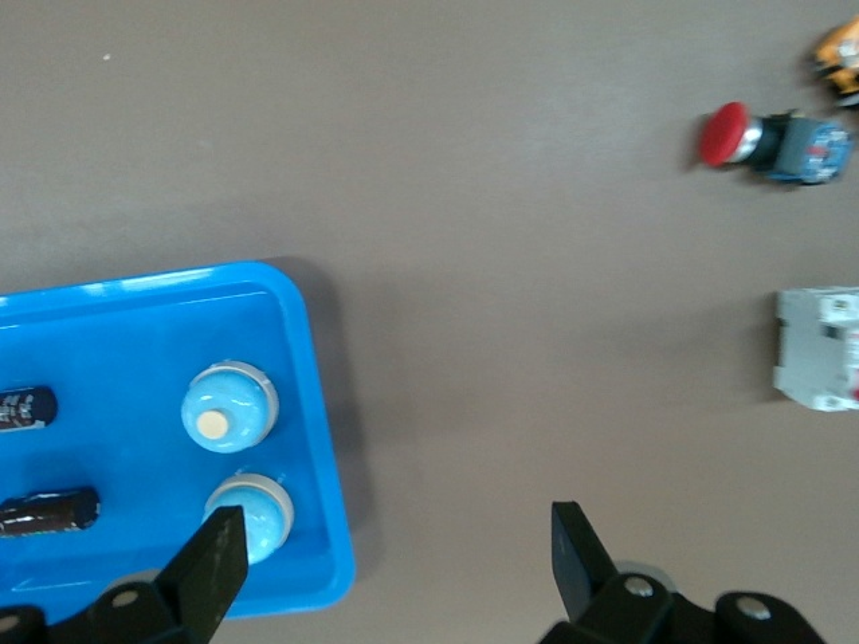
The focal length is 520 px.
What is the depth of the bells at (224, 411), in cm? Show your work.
Real span ≈ 6.2 cm
Endpoints: (196, 440), (264, 373)
Apparent span = √((264 - 196)² + (440 - 373)²) = 95 px
Distance = focal length · real span / apparent span = 520 · 6.2 / 95 = 33.9 cm
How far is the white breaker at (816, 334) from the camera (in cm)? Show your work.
Real span ≈ 7.8 cm
Endpoints: (816, 289), (816, 409)
Apparent span = 409 - 289 = 120 px
Distance = focal length · real span / apparent span = 520 · 7.8 / 120 = 33.8 cm
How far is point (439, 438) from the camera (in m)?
0.386
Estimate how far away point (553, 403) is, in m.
0.378
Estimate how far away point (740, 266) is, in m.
0.355
